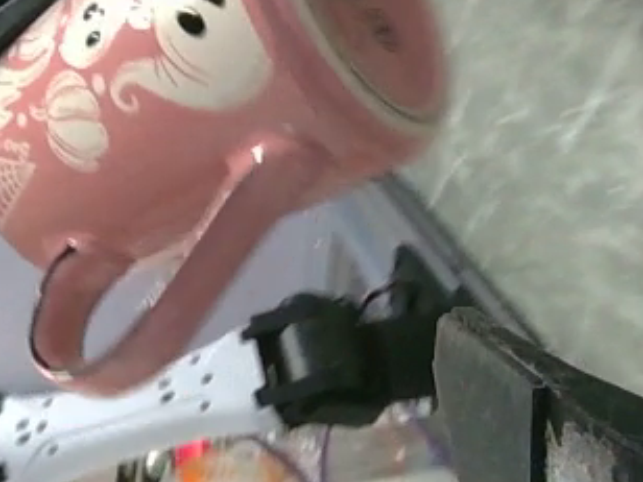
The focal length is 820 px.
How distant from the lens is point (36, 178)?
211mm

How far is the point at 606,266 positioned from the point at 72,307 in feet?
1.046

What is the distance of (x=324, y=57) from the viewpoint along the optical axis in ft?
0.574

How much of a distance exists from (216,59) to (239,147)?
0.021m

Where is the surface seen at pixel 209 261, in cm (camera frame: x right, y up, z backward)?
(-2.6, -0.5, -18.7)

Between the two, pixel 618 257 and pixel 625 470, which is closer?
pixel 625 470

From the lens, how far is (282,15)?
17.0 cm

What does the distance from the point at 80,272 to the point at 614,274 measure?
31.6 centimetres

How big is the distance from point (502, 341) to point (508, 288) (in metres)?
0.438

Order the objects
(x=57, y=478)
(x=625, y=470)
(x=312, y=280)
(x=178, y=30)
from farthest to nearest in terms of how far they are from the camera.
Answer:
(x=312, y=280) > (x=57, y=478) > (x=178, y=30) > (x=625, y=470)

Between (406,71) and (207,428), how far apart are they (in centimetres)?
39.9

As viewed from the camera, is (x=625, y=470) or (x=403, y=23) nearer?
(x=625, y=470)

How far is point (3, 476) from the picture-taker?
0.536 m

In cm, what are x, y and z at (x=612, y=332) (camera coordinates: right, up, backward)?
(15.4, -4.9, -45.7)

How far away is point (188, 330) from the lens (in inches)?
7.51

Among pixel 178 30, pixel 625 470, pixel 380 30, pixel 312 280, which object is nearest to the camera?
pixel 625 470

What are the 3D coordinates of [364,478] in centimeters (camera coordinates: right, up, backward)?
(4.1, -24.0, -84.6)

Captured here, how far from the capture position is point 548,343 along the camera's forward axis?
20.23 inches

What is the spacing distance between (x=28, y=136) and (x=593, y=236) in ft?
1.114

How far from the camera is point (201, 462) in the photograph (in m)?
1.023

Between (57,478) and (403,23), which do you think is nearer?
(403,23)

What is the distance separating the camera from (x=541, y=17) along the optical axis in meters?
0.481

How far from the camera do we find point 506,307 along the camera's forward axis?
55.7 cm
